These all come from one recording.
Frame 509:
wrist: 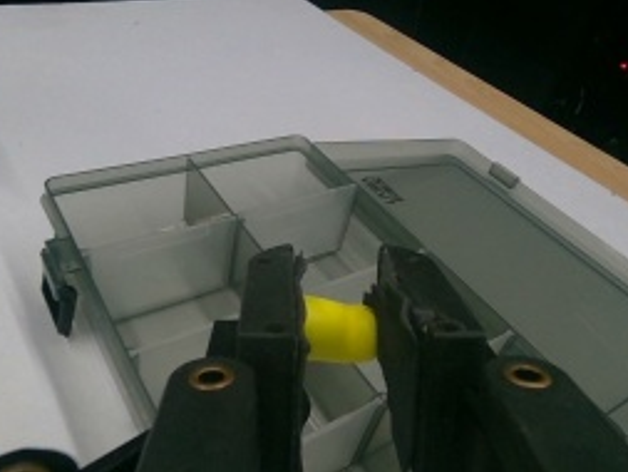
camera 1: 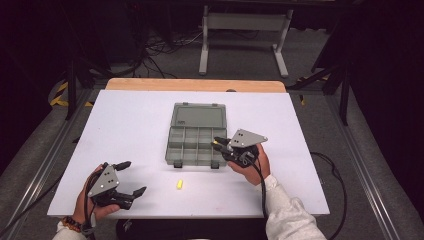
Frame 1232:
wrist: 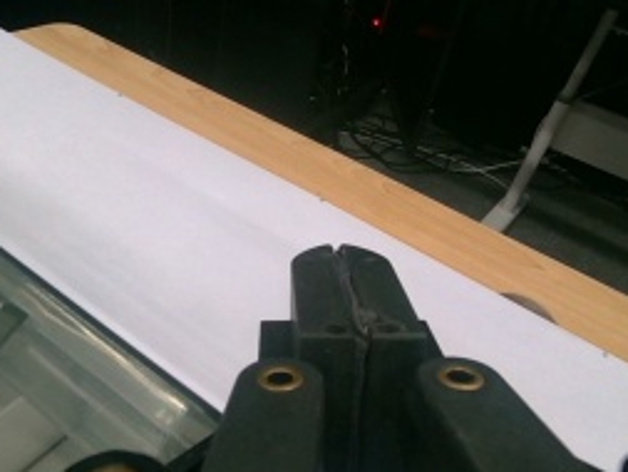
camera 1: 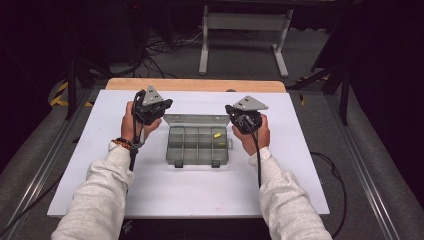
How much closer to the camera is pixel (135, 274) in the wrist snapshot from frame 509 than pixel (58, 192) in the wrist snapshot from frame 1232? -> 126 millimetres
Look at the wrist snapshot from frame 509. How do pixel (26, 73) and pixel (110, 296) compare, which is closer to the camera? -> Pixel (110, 296)
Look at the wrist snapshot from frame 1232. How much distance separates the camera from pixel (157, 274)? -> 298 millimetres
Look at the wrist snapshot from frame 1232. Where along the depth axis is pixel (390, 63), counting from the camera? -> 2005 millimetres
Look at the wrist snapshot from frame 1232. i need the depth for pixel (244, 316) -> 286 millimetres
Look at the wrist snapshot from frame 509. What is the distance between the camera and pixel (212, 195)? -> 235 millimetres
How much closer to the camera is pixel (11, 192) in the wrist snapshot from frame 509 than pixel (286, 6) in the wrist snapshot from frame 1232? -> 1161 millimetres
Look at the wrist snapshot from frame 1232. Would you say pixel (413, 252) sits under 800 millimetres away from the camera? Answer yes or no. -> Yes
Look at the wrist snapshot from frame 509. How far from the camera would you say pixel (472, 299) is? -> 213 millimetres
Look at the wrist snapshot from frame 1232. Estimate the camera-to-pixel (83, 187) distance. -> 344 millimetres
